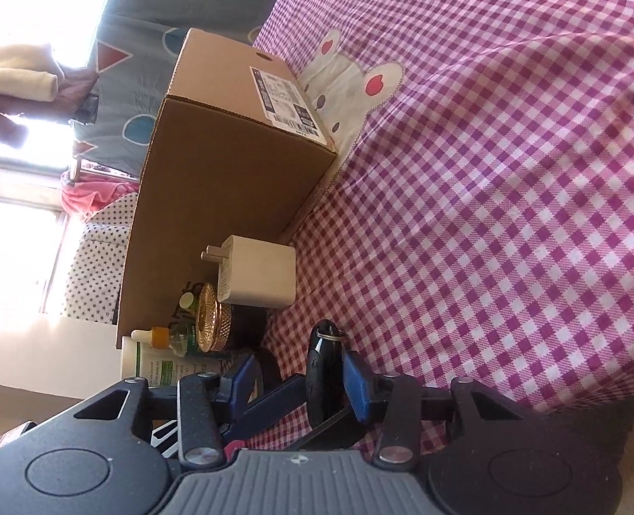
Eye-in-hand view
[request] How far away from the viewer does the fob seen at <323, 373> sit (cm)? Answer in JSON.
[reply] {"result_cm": 13.5}
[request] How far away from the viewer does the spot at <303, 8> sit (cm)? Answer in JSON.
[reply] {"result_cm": 28.4}
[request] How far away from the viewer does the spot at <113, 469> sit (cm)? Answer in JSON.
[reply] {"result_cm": 4.1}
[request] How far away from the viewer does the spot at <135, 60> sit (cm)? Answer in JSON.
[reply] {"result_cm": 115.8}
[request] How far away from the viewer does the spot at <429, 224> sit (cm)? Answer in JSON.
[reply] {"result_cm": 13.5}
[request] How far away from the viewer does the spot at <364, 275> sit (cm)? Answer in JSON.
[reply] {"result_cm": 16.6}
